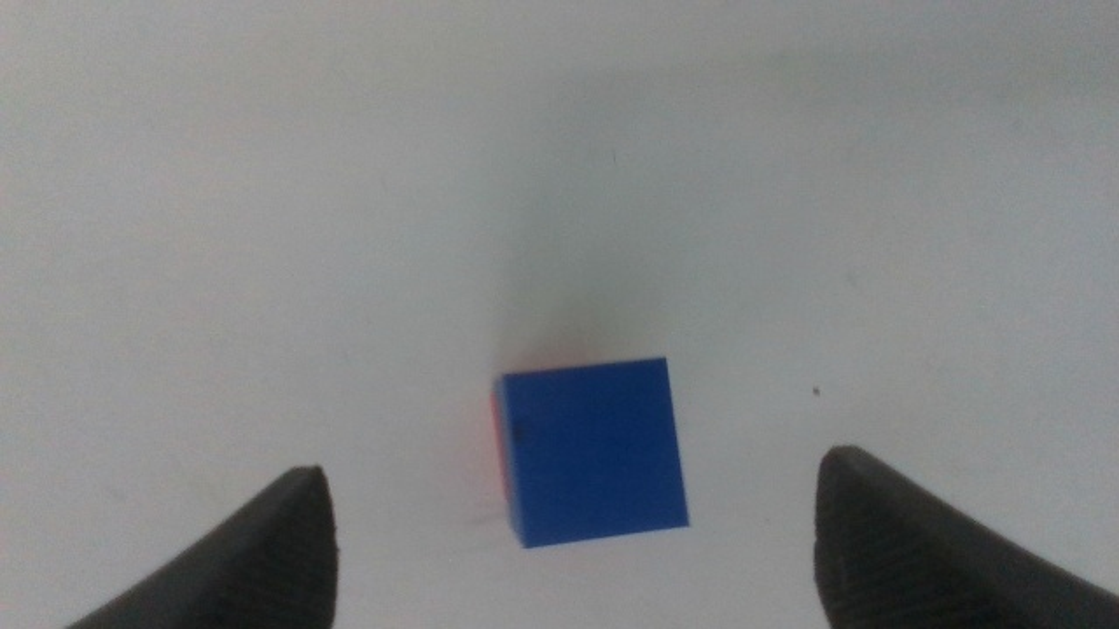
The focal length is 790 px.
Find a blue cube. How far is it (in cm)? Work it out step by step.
Pixel: (584, 416)
Opposite edges: (578, 368), (601, 534)
Size in pixels = sqrt((601 - 578)**2 + (534 - 368)**2) = 168 px
Real size ~ 5.5 cm
Depth = focal length * real size / size in pixels = 790 * 5.5 / 168 = 25.9 cm
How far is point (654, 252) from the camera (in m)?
0.38
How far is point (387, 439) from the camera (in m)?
0.35
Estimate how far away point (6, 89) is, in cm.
34.6
